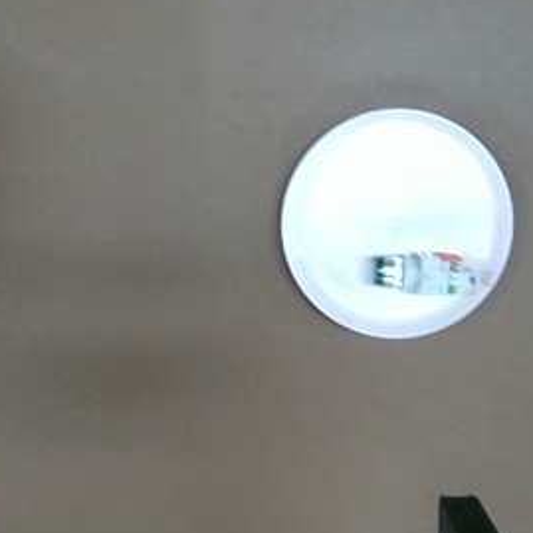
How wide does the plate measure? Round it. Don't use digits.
Nineteen centimetres
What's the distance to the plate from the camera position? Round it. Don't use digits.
Sixty-two centimetres
